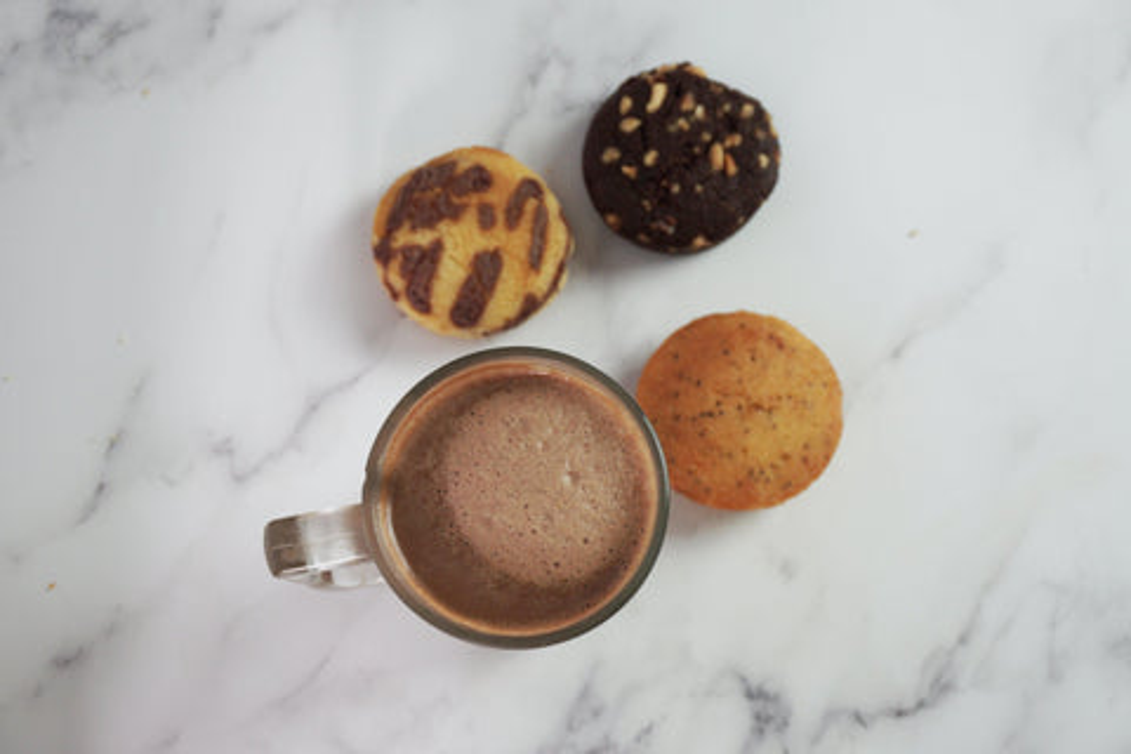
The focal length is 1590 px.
(1) What's the z-distance of the glass mug from the camera?
Solution: 44.9 centimeters
(2) The clear glass rim — how wide is it in reality?
Solution: 8.4 centimeters
(3) How much is the width of the glass mug?
Solution: 11.5 centimeters
(4) Please tell me the depth of the clear glass rim as seen from the camera.
Solution: 45.4 centimeters
(5) How far does the camera sit from the mug handle?
Solution: 45.5 centimeters
(6) Kindly provide the distance between the mug handle at [321, 550] and the clear glass rim at [389, 547].
Solution: 2.0 centimeters
